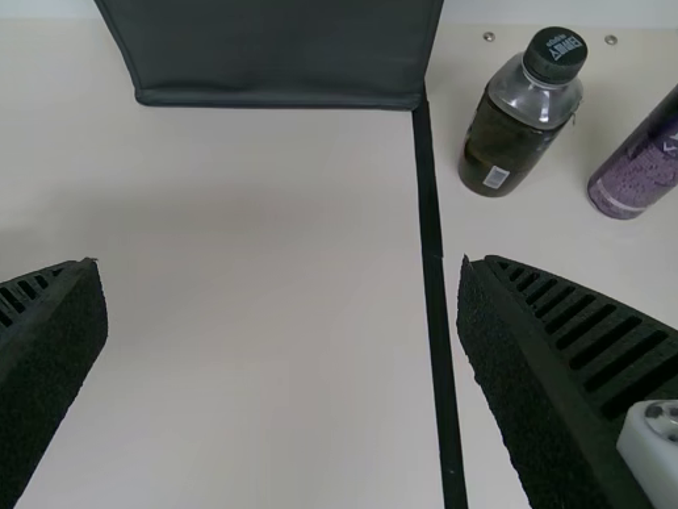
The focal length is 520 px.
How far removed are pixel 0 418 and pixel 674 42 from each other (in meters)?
0.74

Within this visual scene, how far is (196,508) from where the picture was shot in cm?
38.5

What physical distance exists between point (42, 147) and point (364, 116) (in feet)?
1.07

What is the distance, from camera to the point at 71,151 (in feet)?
1.64

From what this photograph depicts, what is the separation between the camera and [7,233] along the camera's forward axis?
46.2cm

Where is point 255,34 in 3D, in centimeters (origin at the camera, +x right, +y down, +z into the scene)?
(-7.5, -19.7, 45.4)

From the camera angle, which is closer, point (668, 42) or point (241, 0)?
point (241, 0)

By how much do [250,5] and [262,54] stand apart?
0.06 meters

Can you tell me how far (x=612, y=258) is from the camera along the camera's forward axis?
0.49m

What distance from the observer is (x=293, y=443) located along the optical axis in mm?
407

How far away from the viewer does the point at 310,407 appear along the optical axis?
419 mm

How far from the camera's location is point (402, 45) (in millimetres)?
472

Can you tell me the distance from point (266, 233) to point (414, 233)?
138mm

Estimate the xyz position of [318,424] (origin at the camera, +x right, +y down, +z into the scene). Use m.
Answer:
(-0.016, 0.135, 0.414)

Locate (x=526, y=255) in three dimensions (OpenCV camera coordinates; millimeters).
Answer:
(173, 1, 483)

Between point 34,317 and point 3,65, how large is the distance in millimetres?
591

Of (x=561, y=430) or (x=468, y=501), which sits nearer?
(x=561, y=430)

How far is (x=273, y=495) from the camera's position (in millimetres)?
392

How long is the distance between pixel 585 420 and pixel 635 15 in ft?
2.23

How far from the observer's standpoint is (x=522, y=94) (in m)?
0.39

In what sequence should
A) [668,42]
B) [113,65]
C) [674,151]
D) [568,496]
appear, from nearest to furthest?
[568,496]
[674,151]
[113,65]
[668,42]

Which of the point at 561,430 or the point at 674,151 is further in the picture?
the point at 674,151

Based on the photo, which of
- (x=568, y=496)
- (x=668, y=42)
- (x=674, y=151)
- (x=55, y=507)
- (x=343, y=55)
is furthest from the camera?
(x=668, y=42)
